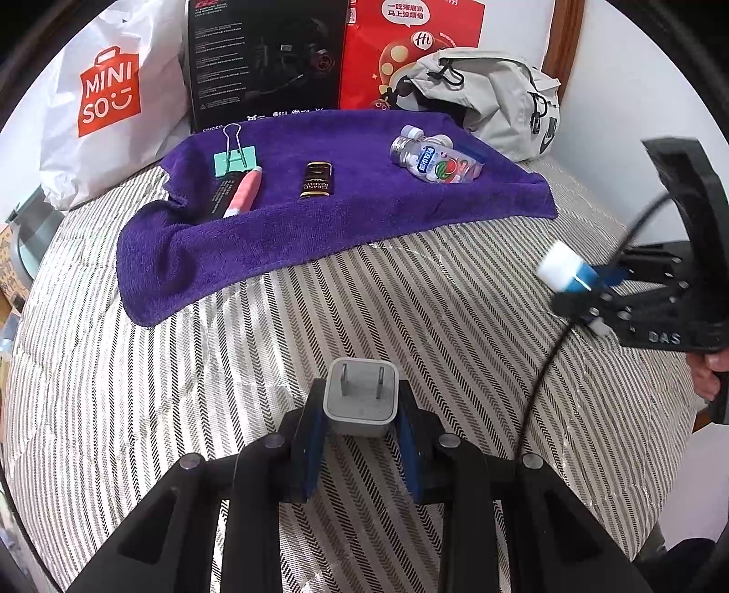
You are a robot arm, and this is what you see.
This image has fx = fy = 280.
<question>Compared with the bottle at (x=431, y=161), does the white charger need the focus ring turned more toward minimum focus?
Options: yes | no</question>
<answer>yes</answer>
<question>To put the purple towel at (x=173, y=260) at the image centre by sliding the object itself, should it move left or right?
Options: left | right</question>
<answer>right</answer>
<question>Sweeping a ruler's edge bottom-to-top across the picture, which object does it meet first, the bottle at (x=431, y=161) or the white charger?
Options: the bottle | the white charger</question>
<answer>the white charger</answer>
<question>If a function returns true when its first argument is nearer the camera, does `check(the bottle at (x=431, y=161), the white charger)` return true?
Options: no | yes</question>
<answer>no</answer>
